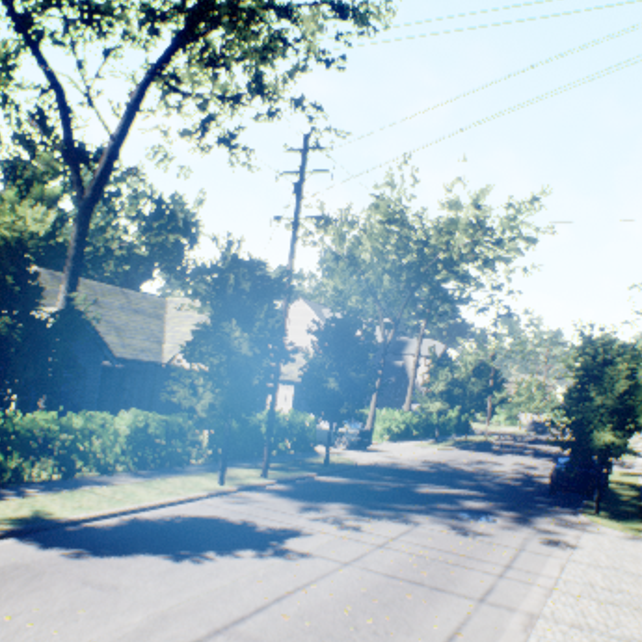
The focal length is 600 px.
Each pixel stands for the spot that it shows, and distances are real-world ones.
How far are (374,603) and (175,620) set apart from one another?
3.31m

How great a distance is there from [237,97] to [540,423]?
197 ft

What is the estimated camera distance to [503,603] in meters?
10.5

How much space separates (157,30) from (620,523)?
2216 cm

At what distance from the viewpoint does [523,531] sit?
16681 mm

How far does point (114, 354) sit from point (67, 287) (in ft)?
30.8

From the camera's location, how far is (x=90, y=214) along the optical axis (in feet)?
65.8

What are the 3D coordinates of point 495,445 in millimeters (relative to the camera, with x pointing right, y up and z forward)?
(13696, -9711, 46187)

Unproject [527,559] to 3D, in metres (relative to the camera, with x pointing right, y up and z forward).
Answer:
(4.81, -5.53, 13.78)

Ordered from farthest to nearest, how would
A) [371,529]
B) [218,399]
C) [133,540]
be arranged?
1. [218,399]
2. [371,529]
3. [133,540]

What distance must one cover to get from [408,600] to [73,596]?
5.38m

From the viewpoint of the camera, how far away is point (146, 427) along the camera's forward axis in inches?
744

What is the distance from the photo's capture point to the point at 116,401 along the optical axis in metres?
31.2

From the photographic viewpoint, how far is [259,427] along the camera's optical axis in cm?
2435

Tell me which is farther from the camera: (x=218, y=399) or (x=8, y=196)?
(x=8, y=196)

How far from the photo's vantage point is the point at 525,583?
11897 mm

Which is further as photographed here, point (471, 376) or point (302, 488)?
point (471, 376)

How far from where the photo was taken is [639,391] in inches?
802

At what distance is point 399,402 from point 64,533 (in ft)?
215

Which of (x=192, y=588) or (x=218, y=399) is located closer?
(x=192, y=588)

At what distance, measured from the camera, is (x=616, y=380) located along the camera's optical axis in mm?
19926

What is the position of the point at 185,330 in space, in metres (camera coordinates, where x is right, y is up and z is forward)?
(-8.24, -0.57, 36.60)

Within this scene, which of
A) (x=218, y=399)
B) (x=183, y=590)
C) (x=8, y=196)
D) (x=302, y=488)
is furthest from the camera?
(x=8, y=196)
